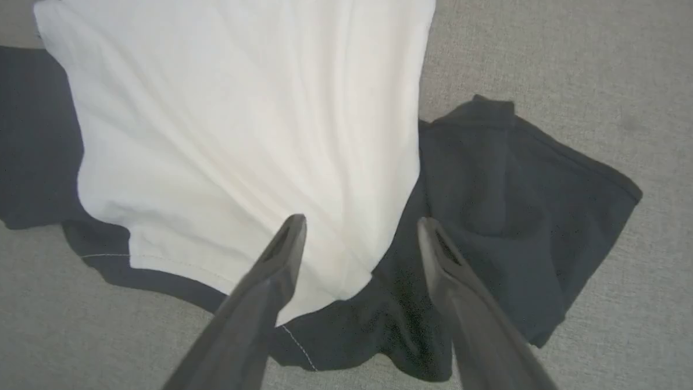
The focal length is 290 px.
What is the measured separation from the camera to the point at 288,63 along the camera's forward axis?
0.20 m

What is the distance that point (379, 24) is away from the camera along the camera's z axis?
0.672 ft

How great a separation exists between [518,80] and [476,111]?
49mm

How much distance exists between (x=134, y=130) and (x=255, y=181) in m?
0.10

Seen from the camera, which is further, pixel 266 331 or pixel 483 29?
pixel 483 29

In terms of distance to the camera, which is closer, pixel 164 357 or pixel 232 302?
pixel 232 302

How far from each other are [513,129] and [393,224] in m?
0.10

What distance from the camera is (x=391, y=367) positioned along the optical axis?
16.3cm

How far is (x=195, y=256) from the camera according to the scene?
0.18m

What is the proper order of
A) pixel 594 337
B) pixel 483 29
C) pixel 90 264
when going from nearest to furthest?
pixel 594 337 < pixel 90 264 < pixel 483 29

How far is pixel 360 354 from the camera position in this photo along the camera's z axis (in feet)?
0.52

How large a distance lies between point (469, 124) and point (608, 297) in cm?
13.3

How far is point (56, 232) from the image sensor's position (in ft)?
0.63

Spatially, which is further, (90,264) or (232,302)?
(90,264)

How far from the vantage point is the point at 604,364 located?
15.7cm

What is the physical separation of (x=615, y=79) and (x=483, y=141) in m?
0.12

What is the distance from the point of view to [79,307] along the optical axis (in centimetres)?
17.8

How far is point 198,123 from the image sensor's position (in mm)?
194

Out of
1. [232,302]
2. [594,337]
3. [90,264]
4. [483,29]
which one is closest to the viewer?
[232,302]

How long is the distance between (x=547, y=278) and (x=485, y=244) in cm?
3.9

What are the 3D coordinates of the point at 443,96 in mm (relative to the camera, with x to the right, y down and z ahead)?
(64, -65, 188)

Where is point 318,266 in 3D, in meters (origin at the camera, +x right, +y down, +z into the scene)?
(-0.016, 0.042, 0.169)

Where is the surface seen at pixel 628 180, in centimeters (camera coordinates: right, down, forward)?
(17.5, -0.9, 16.9)
